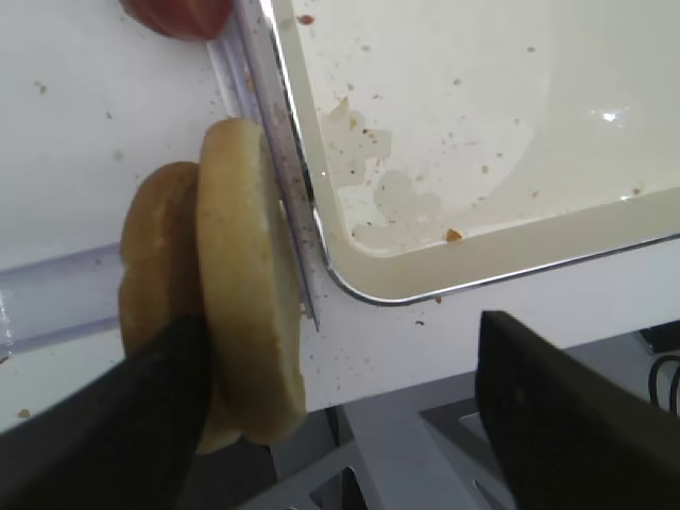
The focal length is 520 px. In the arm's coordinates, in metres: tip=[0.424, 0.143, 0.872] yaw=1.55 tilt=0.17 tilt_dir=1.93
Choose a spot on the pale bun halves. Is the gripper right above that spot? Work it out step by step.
Pale bun halves: pixel (219, 330)
Going straight down, the gripper lands at: (304, 229)
Offset right in the image ≈ -0.028 m
Offset up in the image ≈ 0.006 m (measured in the arm's xy plane; from this camera angle, the point appears below the landing spot)
Image right, in the arm's axes = (cos(yaw), sin(yaw)) = (cos(1.55), sin(1.55)) = (0.021, 1.000)
Image up, in the arm's axes = (-sin(yaw), cos(yaw)) = (-1.000, 0.021)
Move = offset right × image right + offset up × image up = -0.028 × (0.021, 1.000) + 0.006 × (-1.000, 0.021) = (-0.007, -0.028) m
New position = tip + move = (0.424, 0.143) + (-0.007, -0.028) = (0.417, 0.115) m
Distance to move = √((-0.007)² + (-0.028)²) = 0.029 m
Lined up (within 0.02 m)? 0.029 ≥ 0.02, so no
